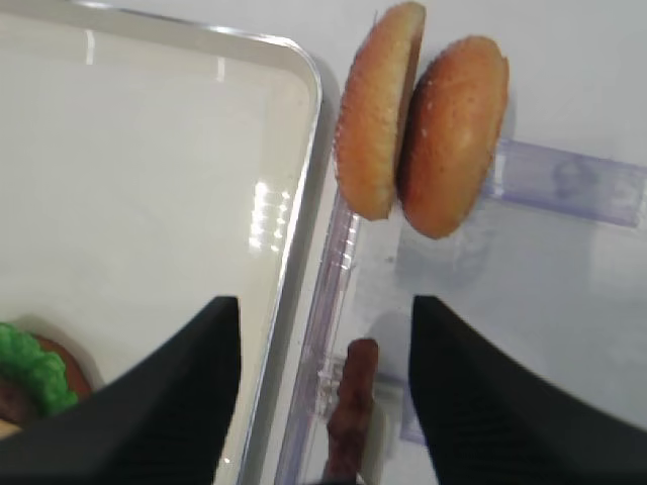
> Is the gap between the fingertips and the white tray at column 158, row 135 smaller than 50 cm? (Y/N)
Y
